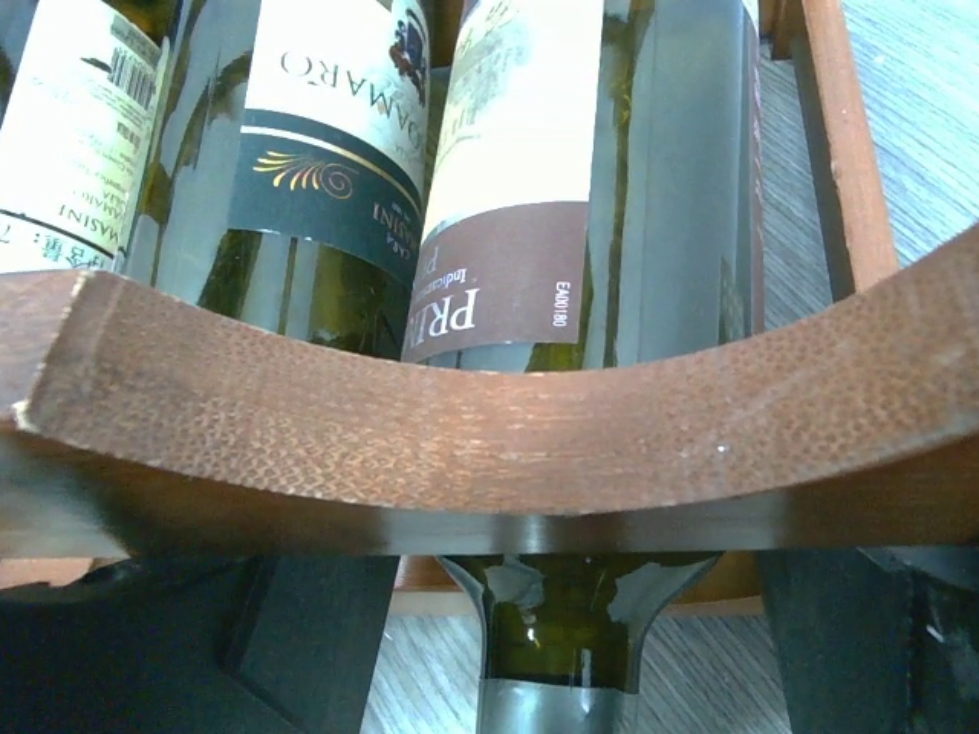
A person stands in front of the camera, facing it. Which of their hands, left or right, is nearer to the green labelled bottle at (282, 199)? right
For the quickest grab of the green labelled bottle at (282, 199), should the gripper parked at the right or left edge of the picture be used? left
